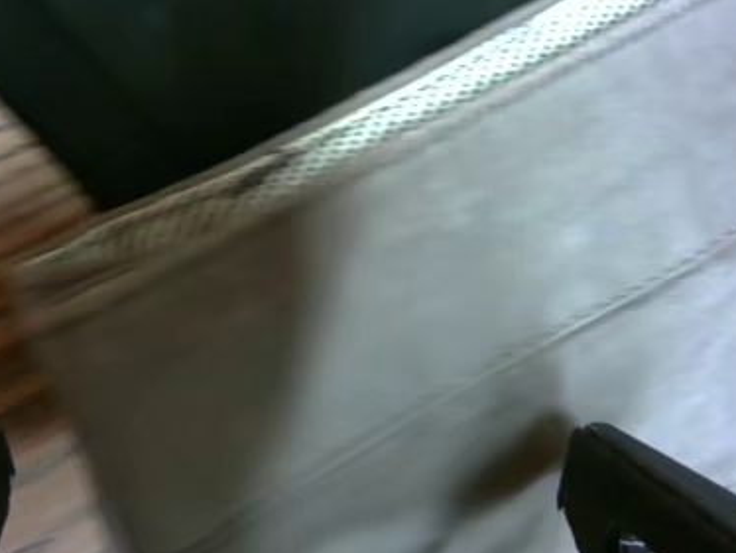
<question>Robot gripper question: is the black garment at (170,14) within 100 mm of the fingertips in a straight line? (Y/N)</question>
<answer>Y</answer>
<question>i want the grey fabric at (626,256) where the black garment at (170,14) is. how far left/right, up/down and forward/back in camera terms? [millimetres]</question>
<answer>left 71, up 37, back 2</answer>
